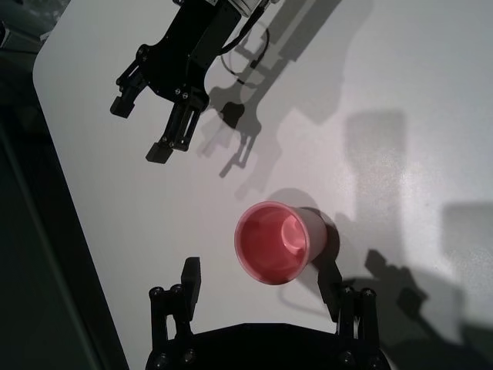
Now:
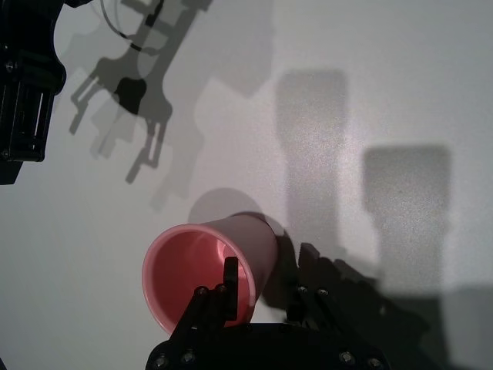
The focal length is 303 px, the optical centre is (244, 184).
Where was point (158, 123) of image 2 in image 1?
[249, 136]
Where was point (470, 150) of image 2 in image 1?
[484, 178]
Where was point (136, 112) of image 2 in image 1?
[234, 127]
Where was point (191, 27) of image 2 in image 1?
[283, 71]
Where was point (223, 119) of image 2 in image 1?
[298, 138]
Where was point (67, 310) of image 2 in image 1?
[159, 267]
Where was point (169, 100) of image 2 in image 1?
[260, 121]
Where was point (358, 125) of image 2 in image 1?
[399, 151]
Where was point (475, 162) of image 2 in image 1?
[487, 187]
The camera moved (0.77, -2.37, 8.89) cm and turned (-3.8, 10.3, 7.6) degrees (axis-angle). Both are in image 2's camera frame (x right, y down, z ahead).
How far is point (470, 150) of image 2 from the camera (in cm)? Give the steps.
In image 1: (484, 178)
Lens distortion: small
Without the rotation = (484, 178) rotated by (3.8, -10.3, -7.6) degrees = (403, 135)
Disparity in x = 403 − 470 = -67 px
Pixels from centre = 403 − 244 = 159 px
Depth = (focal length × move right − pixels from centre × move ahead) ÷ disparity = (303 × 0.77 − 159 × 8.89) ÷ (-67) = (233.31 − 1413.51) ÷ (-67) = -1180.2 ÷ (-67) = 17.6 cm
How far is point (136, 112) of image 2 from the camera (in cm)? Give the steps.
In image 1: (234, 127)
Lens distortion: small
Without the rotation = (234, 127) rotated by (3.8, -10.3, -7.6) degrees = (169, 110)
Disparity in x = 169 − 136 = 33 px
Pixels from centre = 169 − 244 = -75 px
Depth = (focal length × move right − pixels from centre × move ahead) ÷ disparity = (303 × 0.77 − (-75) × 8.89) ÷ 33 = (233.31 − (-666.75)) ÷ 33 = 900.06 ÷ 33 = 27.3 cm
